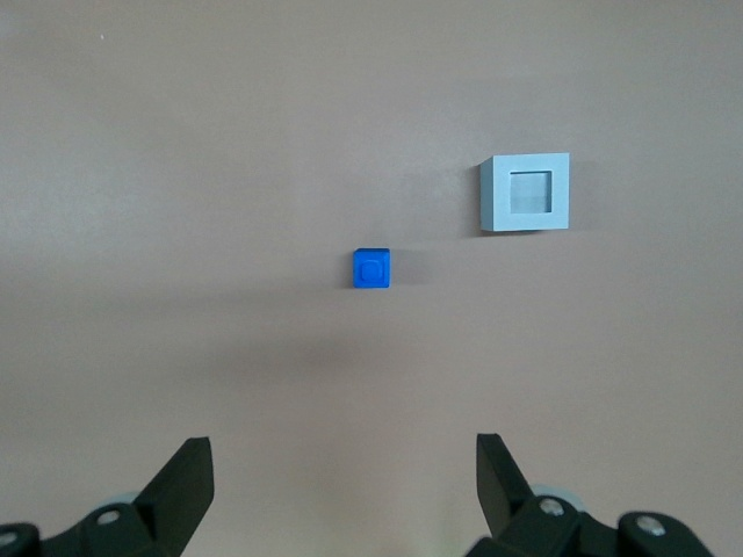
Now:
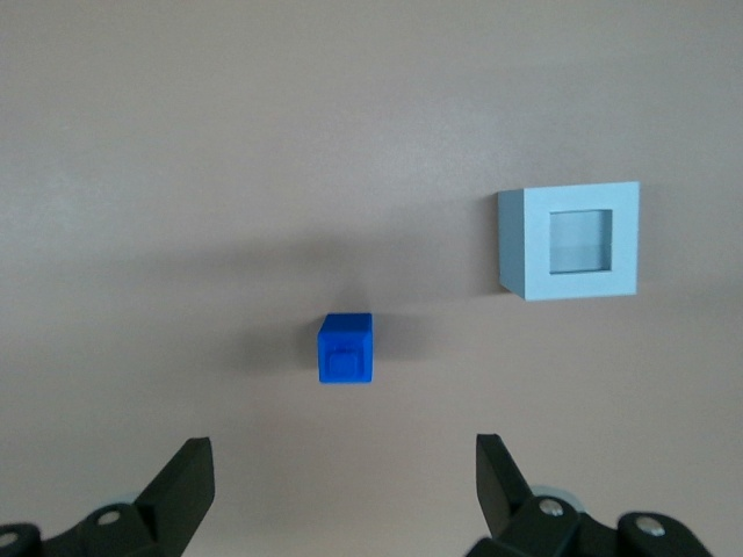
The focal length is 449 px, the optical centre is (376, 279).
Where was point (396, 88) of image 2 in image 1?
[411, 91]
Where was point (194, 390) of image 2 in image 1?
[261, 302]
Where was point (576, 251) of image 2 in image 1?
[529, 200]
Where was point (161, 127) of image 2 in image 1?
[249, 114]
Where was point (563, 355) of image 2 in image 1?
[526, 282]
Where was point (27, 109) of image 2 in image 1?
[158, 101]
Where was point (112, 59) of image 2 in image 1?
[217, 68]
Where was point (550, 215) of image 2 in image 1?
[511, 174]
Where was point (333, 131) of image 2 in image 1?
[367, 120]
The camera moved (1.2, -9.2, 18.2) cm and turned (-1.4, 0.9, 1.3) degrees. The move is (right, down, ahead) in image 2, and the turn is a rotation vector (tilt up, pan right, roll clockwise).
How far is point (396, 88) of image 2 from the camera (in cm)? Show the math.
Match in image 1: (411, 91)
Lens distortion: small
Without the rotation = (411, 91) rotated by (1.4, -0.9, -1.3) degrees = (400, 77)
Disparity in y = 77 - 88 = -11 px
Pixels from centre = 77 - 279 = -202 px
Depth = (focal length * move down - pixels from centre * move ahead) / disparity = (449 * (-9.2) - (-202) * 18.2) / (-11) = (-4130.8 - (-3676.4)) / (-11) = -454.4 / (-11) = 41.3 cm
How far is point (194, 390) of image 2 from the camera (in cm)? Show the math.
Match in image 1: (261, 302)
Lens distortion: small
Without the rotation = (261, 302) rotated by (1.4, -0.9, -1.3) degrees = (254, 294)
Disparity in y = 294 - 390 = -96 px
Pixels from centre = 294 - 279 = 15 px
Depth = (focal length * move down - pixels from centre * move ahead) / disparity = (449 * (-9.2) - 15 * 18.2) / (-96) = (-4130.8 - 273) / (-96) = -4403.8 / (-96) = 45.9 cm
